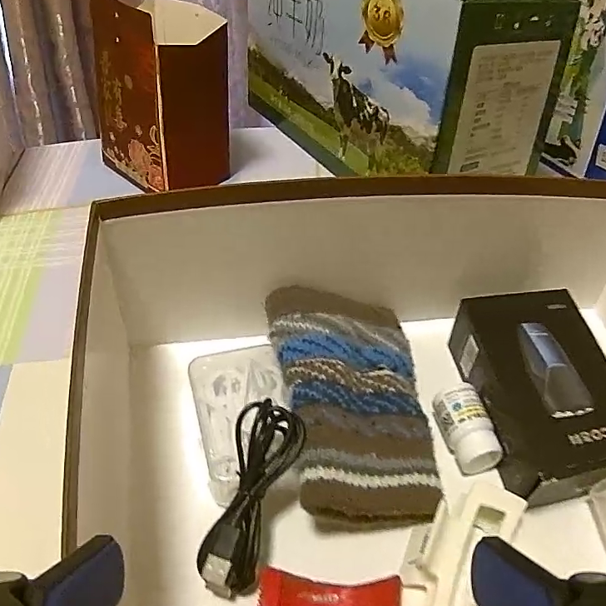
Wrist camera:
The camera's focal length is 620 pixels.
Since the small white bottle won't move, the red paper box at 162,100 must go to the right in the image to meet it.
From the camera's view, relative to the red paper box at 162,100, the striped knit pouch is on the right.
Which way the striped knit pouch moves to reach the black FLYCO box at 553,395, left or right in the image: right.
Considering only the image's vertical axis, the way the black FLYCO box at 553,395 lies from the red paper box at 162,100 is down.
